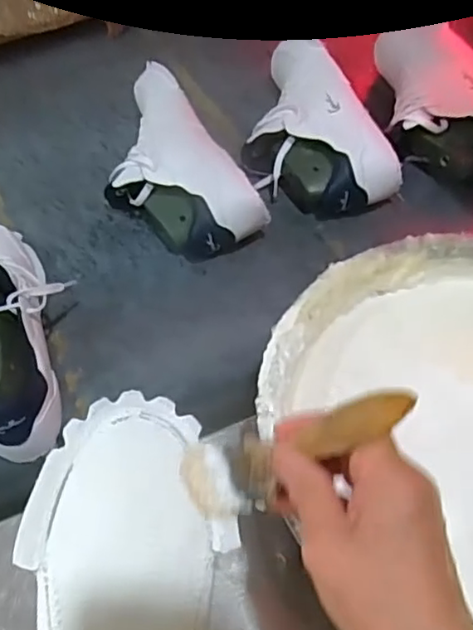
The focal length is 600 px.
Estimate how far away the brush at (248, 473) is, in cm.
31.0
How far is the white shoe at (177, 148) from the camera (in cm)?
71.3
